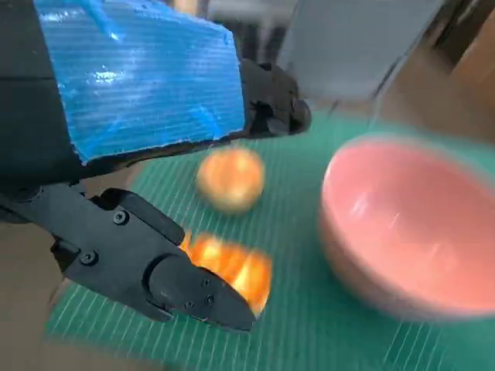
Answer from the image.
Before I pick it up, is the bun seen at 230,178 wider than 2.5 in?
yes
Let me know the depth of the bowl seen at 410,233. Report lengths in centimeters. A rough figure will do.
35 cm
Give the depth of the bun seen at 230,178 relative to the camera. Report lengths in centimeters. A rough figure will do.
33 cm
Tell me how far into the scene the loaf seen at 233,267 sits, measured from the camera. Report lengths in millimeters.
262 mm
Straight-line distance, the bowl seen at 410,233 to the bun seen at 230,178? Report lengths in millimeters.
216 mm
